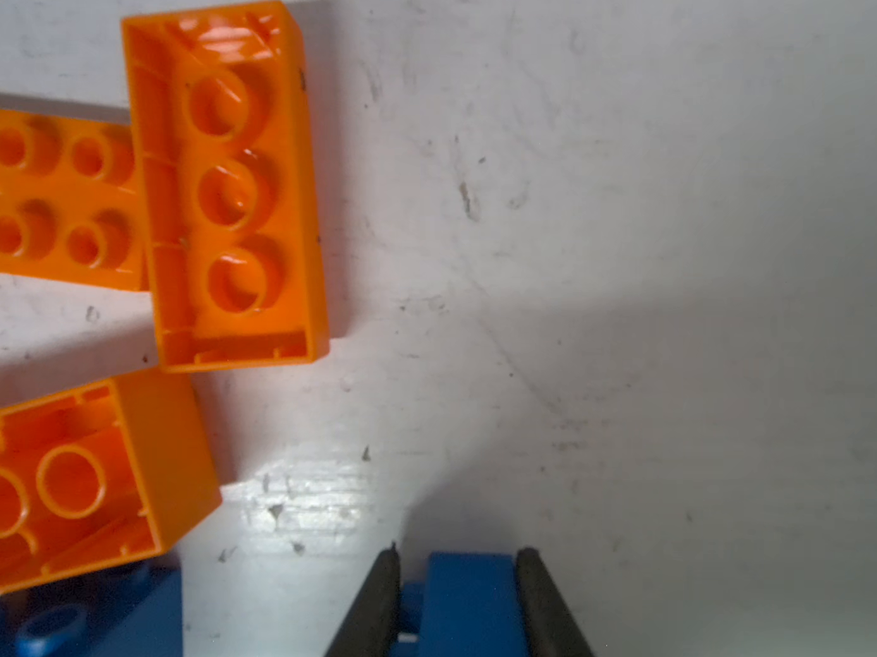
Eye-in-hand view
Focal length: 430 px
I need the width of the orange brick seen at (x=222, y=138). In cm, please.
~3.2 cm
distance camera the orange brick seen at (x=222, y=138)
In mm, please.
~82 mm
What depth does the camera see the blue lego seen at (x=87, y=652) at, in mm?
~79 mm
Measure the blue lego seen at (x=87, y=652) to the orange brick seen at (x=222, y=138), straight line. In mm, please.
~94 mm
